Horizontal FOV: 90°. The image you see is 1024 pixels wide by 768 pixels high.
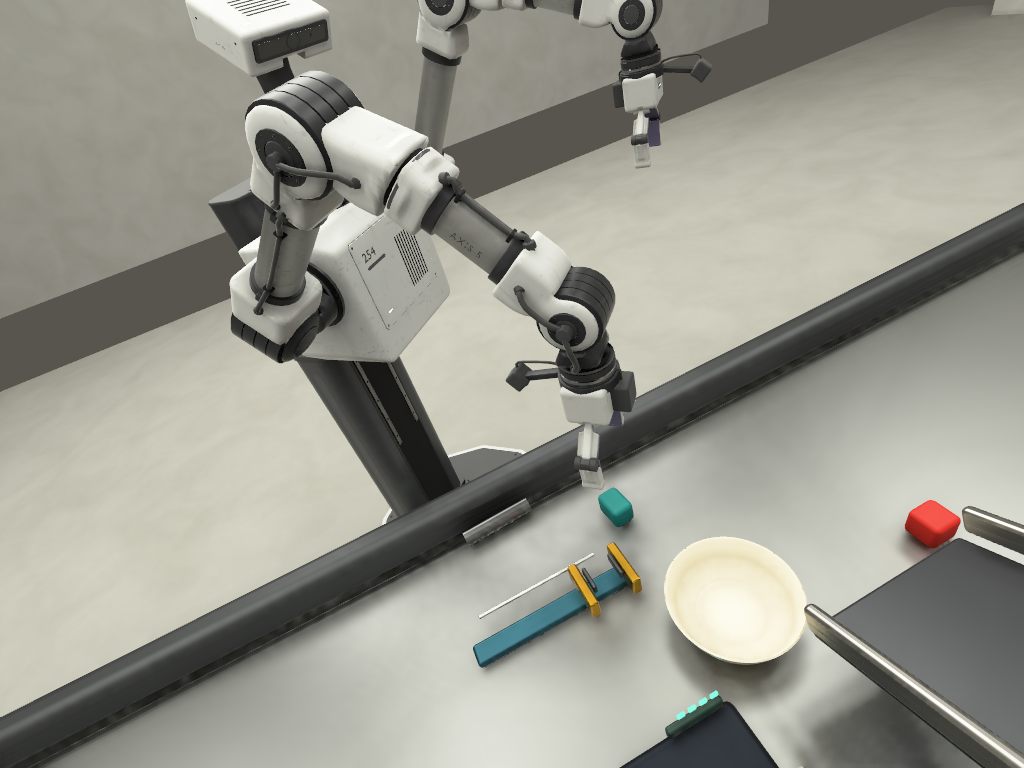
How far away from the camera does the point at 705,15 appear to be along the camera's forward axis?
6789 mm

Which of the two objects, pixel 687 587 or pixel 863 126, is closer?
pixel 687 587

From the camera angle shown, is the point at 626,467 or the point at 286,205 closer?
the point at 286,205

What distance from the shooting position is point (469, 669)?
23.13 inches

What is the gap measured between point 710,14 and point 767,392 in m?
8.067

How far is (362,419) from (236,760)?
713 millimetres

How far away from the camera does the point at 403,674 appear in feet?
1.977

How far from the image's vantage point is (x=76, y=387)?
361.5 cm

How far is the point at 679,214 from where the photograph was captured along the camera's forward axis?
3289 mm

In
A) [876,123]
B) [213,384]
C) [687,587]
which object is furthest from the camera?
[876,123]

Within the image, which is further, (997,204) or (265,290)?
(997,204)

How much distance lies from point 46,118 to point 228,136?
1.527 meters

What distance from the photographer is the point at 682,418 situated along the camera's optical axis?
84.0cm

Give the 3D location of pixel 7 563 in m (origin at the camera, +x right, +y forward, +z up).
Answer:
(-2.263, 2.311, -0.805)

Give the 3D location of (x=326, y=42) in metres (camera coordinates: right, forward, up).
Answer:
(-0.281, 0.781, 0.517)

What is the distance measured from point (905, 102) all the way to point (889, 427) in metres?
4.406

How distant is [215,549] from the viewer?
6.713 ft

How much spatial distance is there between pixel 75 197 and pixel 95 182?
255 millimetres

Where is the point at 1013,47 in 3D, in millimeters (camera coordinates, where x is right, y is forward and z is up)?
(3945, 4053, 2647)

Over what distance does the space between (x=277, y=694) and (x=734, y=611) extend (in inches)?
21.40

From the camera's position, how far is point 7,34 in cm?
453.3

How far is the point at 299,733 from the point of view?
1.906ft

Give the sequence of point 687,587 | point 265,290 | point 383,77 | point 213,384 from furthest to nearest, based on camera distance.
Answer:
point 383,77, point 213,384, point 265,290, point 687,587
